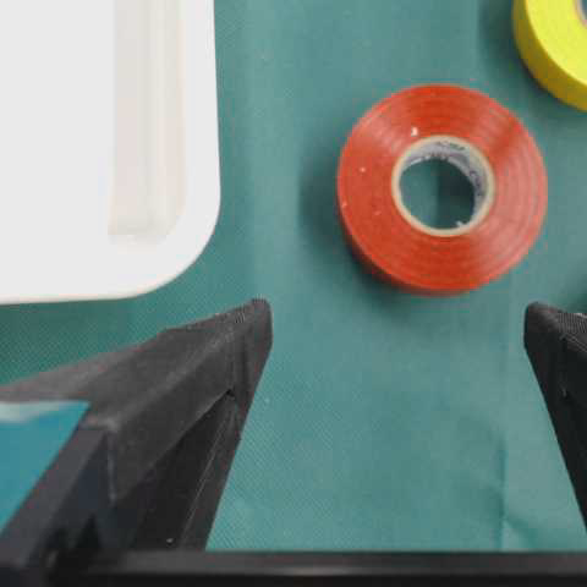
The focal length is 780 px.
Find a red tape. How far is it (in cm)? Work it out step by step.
Position in the image: (453, 122)
Opposite edges: (338, 190), (546, 190)
Size in pixels = 546 - 338 = 208 px
Actual size: about 7.3 cm
Depth = focal length * actual size / size in pixels = 780 * 7.3 / 208 = 27.4 cm
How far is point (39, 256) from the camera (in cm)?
26.7
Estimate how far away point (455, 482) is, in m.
0.272
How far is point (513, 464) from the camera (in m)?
0.275
